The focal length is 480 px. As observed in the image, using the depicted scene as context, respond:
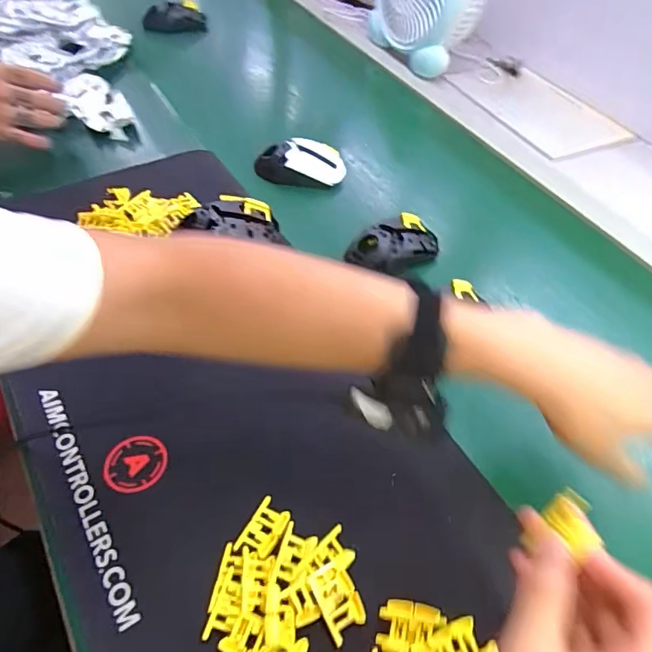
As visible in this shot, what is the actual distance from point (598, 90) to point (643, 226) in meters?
0.505

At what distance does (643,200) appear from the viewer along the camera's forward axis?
2.349ft

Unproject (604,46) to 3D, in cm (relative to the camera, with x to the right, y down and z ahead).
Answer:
(57.4, -57.1, 97.7)

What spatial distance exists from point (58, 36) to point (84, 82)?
10.7 centimetres

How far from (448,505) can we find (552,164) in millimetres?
610

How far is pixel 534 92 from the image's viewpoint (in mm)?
933

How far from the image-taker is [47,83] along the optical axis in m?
0.650

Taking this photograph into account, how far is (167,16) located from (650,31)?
0.929 meters

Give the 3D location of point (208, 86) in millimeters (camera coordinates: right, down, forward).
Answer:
(-249, -514, 1091)

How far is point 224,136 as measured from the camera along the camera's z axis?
1.188 metres

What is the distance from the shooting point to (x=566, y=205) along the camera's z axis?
71.3 cm

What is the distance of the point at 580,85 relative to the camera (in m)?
1.028

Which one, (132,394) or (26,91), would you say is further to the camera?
(26,91)

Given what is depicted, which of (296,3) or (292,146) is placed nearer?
(292,146)

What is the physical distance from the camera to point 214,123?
3.821 ft

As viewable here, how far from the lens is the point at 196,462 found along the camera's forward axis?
43.4cm

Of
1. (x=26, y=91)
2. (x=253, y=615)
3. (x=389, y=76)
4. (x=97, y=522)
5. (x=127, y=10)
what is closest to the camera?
(x=253, y=615)

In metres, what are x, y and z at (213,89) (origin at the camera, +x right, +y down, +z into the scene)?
(-0.240, -0.512, 1.098)

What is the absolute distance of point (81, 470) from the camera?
39.5 cm

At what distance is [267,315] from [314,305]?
2.8cm

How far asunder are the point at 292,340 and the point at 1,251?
0.148 m

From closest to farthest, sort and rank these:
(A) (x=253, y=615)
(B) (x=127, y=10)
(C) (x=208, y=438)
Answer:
(A) (x=253, y=615) < (C) (x=208, y=438) < (B) (x=127, y=10)

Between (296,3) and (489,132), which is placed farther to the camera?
(296,3)
